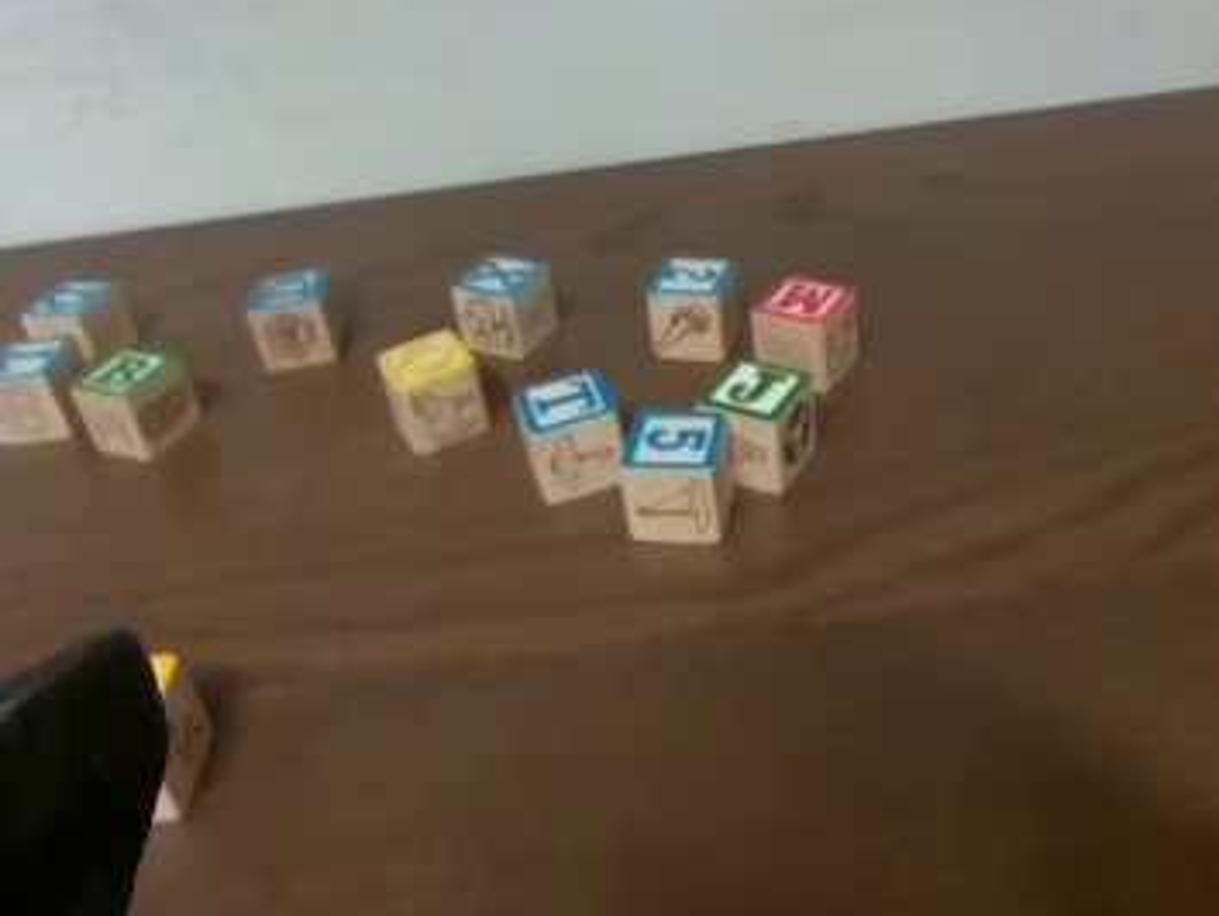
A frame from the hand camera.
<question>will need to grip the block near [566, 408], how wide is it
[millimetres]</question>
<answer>30</answer>
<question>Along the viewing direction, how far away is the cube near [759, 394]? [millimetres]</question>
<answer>368</answer>
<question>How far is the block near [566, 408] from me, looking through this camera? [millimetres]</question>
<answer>371</answer>
